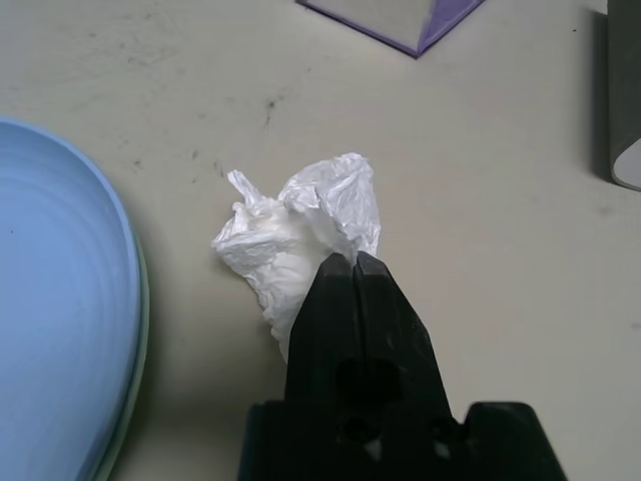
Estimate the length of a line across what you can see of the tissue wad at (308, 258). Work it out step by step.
Real size ≈ 5.4 cm
Edge pixels: (231, 270), (377, 248)
Size in pixels = √((377 - 231)² + (270 - 248)²) = 148 px
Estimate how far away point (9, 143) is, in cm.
15.3
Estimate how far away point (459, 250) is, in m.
0.165
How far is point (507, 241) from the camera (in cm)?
16.7
